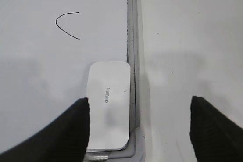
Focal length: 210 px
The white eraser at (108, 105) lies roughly 0.176 m from the fingertips.
